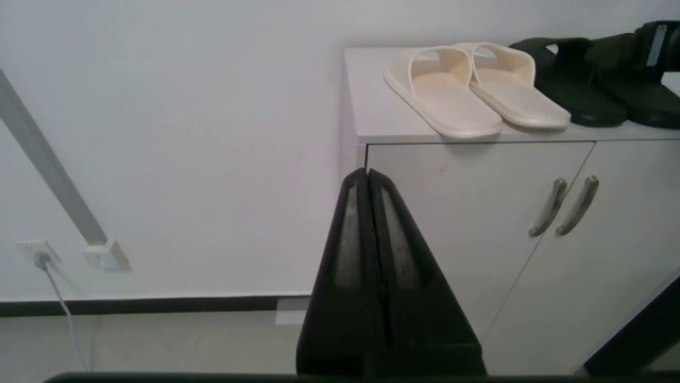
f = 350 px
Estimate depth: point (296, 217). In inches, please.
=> Approx. 27.1 inches
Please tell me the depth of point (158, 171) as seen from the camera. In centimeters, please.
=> Approx. 60.3 centimeters
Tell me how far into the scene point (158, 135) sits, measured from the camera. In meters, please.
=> Approx. 0.559 meters
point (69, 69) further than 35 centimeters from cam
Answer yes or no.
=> Yes
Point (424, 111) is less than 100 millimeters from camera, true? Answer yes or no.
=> No
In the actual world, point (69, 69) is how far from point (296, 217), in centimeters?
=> Approx. 42.4 centimeters
